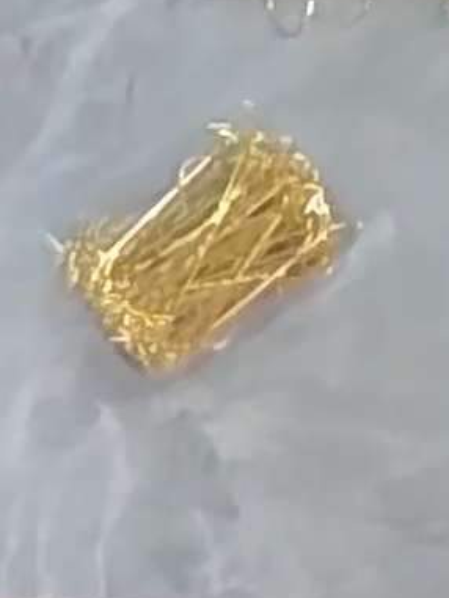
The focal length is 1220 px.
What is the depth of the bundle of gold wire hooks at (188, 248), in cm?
34.1
